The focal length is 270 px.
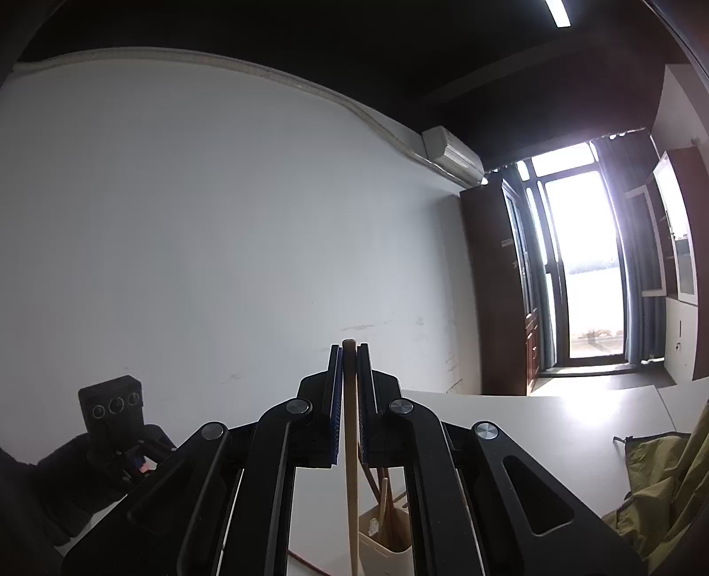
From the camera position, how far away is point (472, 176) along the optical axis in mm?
2311

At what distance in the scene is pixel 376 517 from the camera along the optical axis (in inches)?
8.57

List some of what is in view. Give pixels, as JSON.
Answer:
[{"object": "holder", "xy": [390, 545]}]

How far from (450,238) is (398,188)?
0.659 meters

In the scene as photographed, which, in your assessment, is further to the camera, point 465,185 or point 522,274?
point 465,185

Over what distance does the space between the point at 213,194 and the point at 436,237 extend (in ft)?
4.889

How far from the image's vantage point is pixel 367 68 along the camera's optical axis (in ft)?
5.296

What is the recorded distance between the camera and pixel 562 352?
240.6 cm

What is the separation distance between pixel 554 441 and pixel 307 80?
1941mm

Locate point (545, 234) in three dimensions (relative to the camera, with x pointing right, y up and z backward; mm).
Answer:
(2215, 636, -2531)

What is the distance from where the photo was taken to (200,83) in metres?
0.838

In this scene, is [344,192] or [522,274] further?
[522,274]

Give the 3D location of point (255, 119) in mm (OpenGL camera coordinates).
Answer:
(-450, 792, -1032)

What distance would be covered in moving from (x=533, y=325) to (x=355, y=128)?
7.263 feet

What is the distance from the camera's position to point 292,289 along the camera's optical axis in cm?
107.8

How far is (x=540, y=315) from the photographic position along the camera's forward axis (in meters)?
2.409

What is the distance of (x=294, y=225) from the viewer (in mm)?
1121
